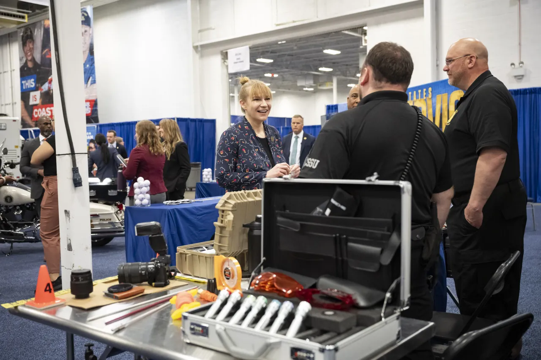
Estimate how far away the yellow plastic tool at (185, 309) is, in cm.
139.3
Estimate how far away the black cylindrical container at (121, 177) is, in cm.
575.8
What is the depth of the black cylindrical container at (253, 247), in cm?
181.1
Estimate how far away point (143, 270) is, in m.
1.697
